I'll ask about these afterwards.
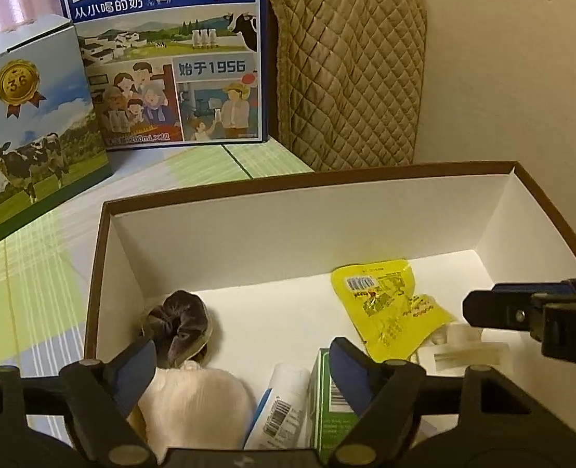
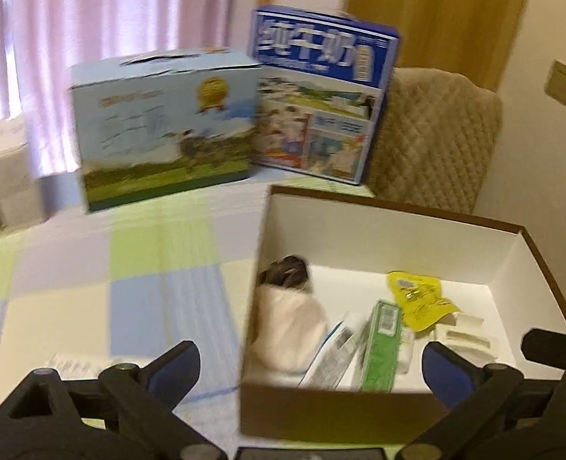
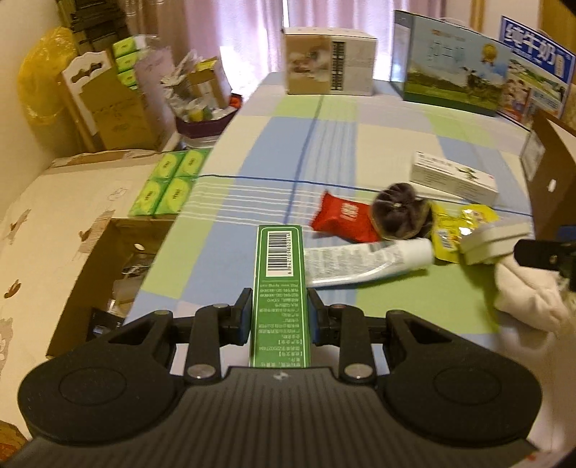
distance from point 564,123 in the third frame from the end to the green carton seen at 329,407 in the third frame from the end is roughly 68.2cm
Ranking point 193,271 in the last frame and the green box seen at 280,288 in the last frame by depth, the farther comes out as point 193,271 in the last frame.
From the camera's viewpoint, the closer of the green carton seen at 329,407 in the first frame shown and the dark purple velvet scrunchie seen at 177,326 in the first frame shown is the green carton.
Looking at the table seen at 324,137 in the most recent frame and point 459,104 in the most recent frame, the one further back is point 459,104 in the most recent frame.
